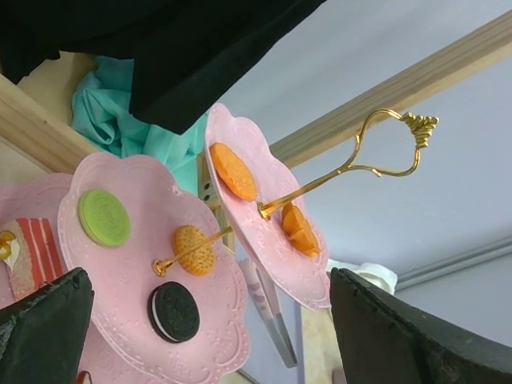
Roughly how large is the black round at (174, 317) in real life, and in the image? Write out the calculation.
Actual size ≈ 4.5 cm
Edges: (163, 283), (183, 341)
Apparent size = √((183 - 163)² + (341 - 283)²) = 61 px
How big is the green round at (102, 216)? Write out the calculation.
Actual size ≈ 4.6 cm
Edges: (85, 191), (121, 244)
Apparent size = √((121 - 85)² + (244 - 191)²) = 64 px
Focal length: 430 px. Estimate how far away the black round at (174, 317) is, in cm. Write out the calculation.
Distance = focal length × actual size / apparent size = 430 × 4.5 / 61 = 31.7 cm
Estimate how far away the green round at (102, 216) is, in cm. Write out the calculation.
Distance = focal length × actual size / apparent size = 430 × 4.6 / 64 = 30.9 cm
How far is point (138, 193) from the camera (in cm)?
36.1
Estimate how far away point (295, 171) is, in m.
0.764
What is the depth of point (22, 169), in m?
0.408
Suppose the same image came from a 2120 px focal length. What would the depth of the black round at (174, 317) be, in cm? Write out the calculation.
Distance = focal length × actual size / apparent size = 2120 × 4.5 / 61 = 156.4 cm
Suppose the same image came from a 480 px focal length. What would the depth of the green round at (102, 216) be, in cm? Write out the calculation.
Distance = focal length × actual size / apparent size = 480 × 4.6 / 64 = 34.5 cm
